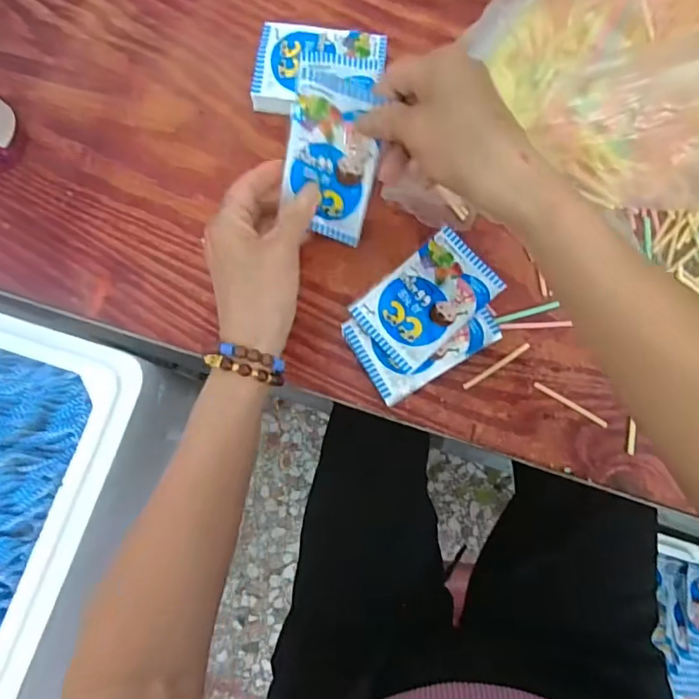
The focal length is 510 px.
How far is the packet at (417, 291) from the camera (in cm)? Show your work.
Opposite edges: (376, 342), (474, 252)
True span ≈ 10.2 cm
Span in pixels = sqrt((474 - 376)^2 + (342 - 252)^2) = 133 px
Distance from the camera = focal length * true span / span in pixels = 510 * 10.2 / 133 = 39.1 cm
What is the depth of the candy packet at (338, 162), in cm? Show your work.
Opposite edges: (343, 55), (322, 236)
True span ≈ 12.7 cm
Span in pixels = sqrt((343 - 322)^2 + (236 - 55)^2) = 182 px
Distance from the camera = focal length * true span / span in pixels = 510 * 12.7 / 182 = 35.6 cm
